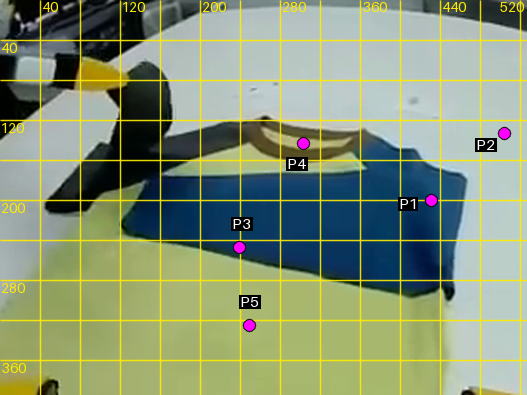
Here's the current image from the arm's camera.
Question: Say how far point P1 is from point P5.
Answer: 17.9 cm

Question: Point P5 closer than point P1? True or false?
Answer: True

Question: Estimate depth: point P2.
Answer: 38.1 cm

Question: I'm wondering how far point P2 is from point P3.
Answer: 34.8 cm

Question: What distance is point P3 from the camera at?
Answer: 29.4 cm

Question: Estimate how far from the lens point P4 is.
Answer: 39.8 cm

